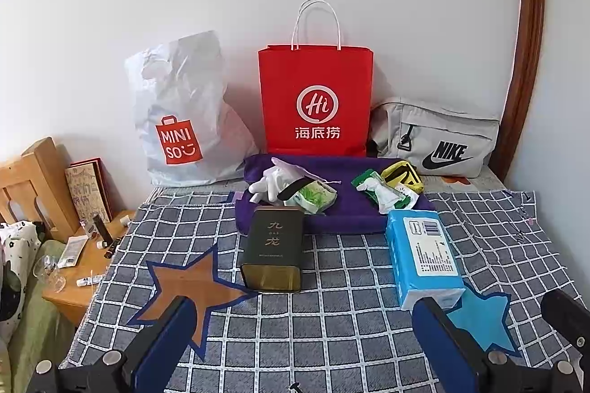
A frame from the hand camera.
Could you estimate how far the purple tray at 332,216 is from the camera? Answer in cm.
46.0 centimetres

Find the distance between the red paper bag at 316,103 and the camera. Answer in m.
0.534 metres

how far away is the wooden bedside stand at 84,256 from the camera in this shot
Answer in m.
0.637 metres

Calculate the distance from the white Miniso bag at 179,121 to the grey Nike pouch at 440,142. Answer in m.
0.559 metres

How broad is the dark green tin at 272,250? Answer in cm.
8.0 centimetres

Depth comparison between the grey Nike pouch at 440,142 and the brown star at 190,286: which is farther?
the grey Nike pouch

